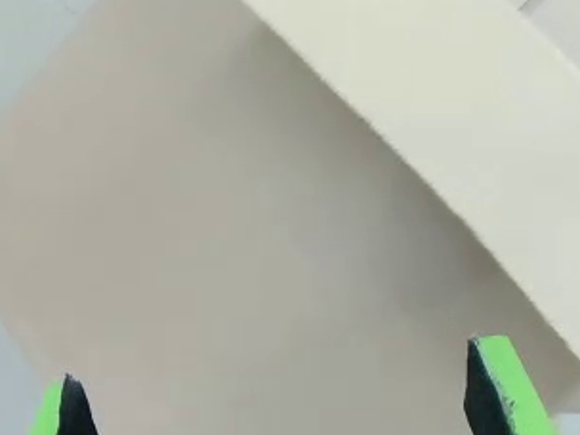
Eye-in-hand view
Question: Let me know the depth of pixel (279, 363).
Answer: 20.7 inches

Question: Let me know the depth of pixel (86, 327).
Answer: 22.4 inches

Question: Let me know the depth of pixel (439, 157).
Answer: 14.0 inches

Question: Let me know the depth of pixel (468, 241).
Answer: 19.3 inches

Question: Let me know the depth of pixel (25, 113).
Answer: 23.2 inches

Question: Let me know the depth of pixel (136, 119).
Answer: 22.0 inches

